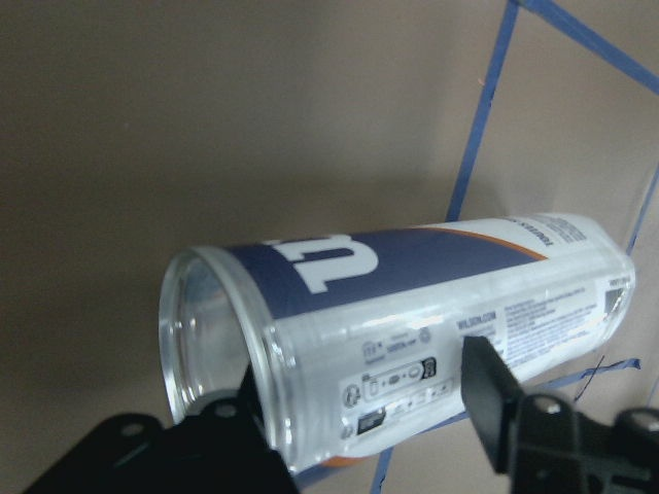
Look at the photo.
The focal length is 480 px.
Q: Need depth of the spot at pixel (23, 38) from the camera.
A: Maybe 12.2 cm.
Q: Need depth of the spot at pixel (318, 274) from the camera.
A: Maybe 12.7 cm.
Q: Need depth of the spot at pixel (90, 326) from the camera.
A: Maybe 15.3 cm.
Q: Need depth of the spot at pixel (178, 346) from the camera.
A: Maybe 16.5 cm.
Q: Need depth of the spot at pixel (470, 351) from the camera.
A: Maybe 14.2 cm.
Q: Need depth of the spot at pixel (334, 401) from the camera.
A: Maybe 11.6 cm.
